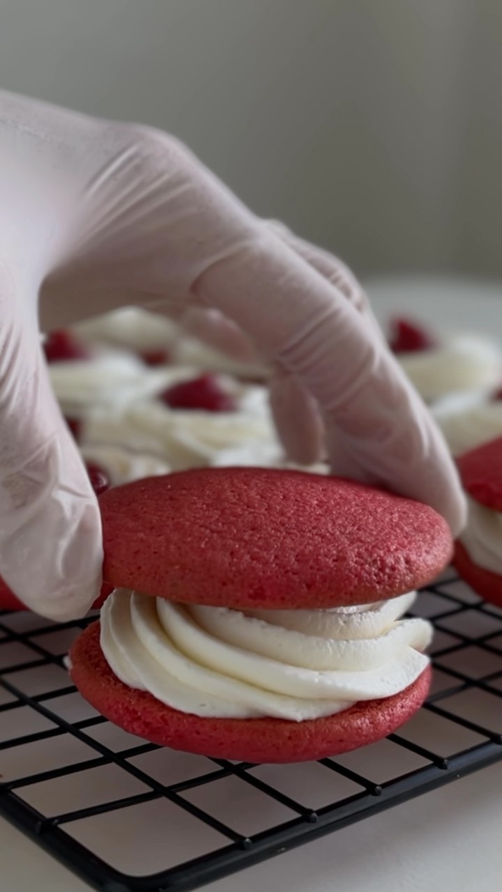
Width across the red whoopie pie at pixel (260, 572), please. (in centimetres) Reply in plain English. About 7.8cm, judging by the image.
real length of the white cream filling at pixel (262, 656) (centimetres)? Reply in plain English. Looks like 6.6cm.
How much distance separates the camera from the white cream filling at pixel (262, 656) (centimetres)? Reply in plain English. It's roughly 36.6cm from the lens.
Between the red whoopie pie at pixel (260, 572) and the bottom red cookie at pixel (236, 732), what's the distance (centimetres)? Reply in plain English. approx 3.3cm
